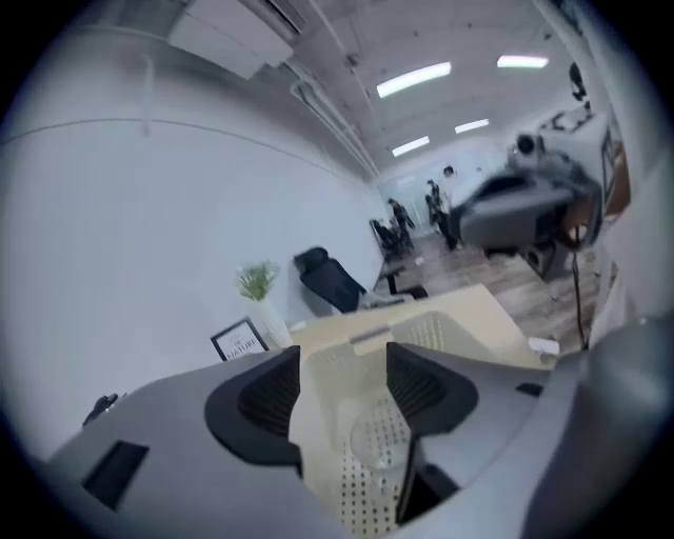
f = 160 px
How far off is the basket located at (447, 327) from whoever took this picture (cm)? 19.8
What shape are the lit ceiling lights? They are long, thin rectangles.
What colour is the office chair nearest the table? Black
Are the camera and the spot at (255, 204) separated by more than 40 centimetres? Yes.
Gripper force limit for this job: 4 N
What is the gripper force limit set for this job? 4 N
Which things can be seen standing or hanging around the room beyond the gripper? A plant in a vase, a framed sign, chairs, people, ceiling lights and a robot arm
